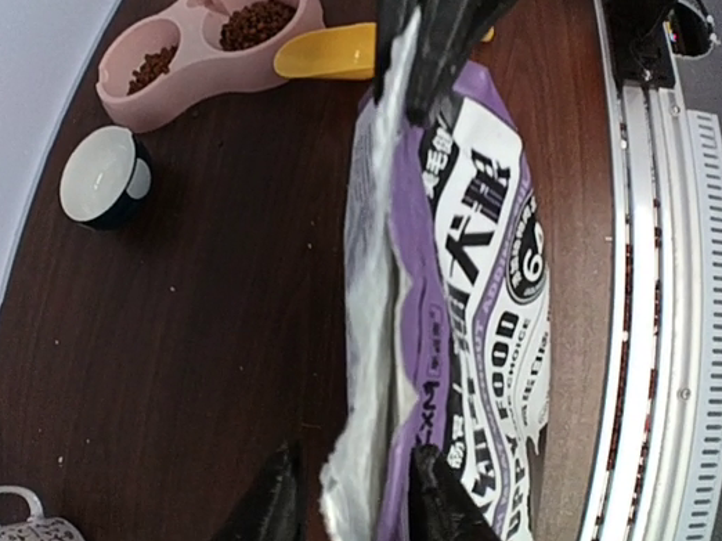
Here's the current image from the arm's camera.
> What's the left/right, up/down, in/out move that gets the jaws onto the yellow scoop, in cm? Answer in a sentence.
The three-part move needed to put the fingertips on the yellow scoop is 1.6 centimetres left, 6.1 centimetres up and 41.4 centimetres forward.
